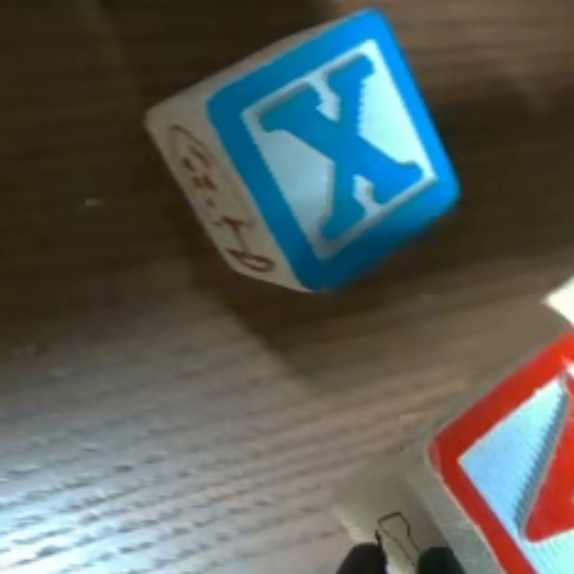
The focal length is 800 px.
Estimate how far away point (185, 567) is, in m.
0.138
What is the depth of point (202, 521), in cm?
13.8
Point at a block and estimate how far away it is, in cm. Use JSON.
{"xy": [298, 143], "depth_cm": 10.6}
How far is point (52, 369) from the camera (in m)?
0.122
